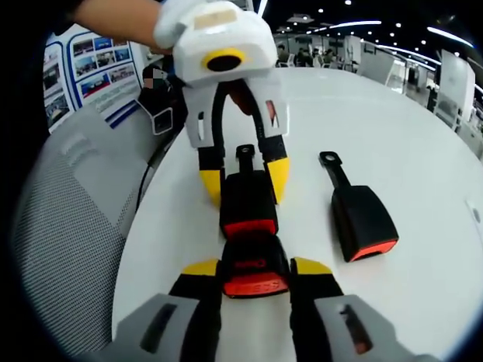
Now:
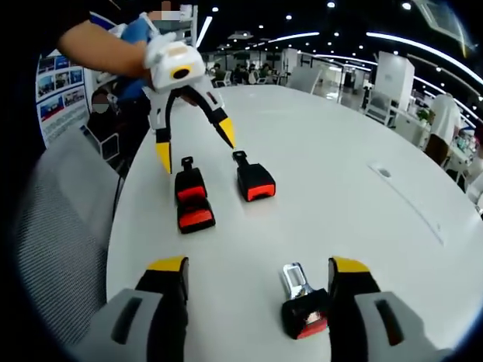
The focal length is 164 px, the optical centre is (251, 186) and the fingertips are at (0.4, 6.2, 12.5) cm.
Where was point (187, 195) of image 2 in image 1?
[241, 229]
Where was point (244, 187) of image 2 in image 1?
[348, 232]
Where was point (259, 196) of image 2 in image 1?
[369, 255]
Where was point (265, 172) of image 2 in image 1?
[381, 208]
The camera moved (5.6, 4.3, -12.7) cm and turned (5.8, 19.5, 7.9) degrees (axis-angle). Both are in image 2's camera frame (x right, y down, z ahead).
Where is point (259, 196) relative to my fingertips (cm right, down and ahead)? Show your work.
Same point in image 1: (369, 255)
Lens distortion: too large to triangulate
Depth by eye ≈ 25.6 cm
Right of the camera = (x - centre x) · depth / focal length = (259 - 251) · 25.6 / 164 = 1.2 cm
Down from the camera = (y - centre y) · depth / focal length = (196 - 186) · 25.6 / 164 = 1.6 cm
From the fingertips = (right, down, depth) - fingertips = (1.2, 1.6, 25.6) - (0.4, 6.2, 12.5) = (0.8, -4.6, 13.1) cm
If I closed now, would that point be between the fingertips? no
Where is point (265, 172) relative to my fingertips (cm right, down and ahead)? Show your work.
Same point in image 1: (381, 208)
Lens distortion: too large to triangulate
Depth by eye ≈ 27.0 cm
Right of the camera ≈ 2.2 cm
Down from the camera ≈ -2.5 cm
From the fingertips = (right, down, depth) - fingertips = (2.2, -2.5, 27.0) - (0.4, 6.2, 12.5) = (1.8, -8.7, 14.5) cm
If I closed now, would that point be between the fingertips? no
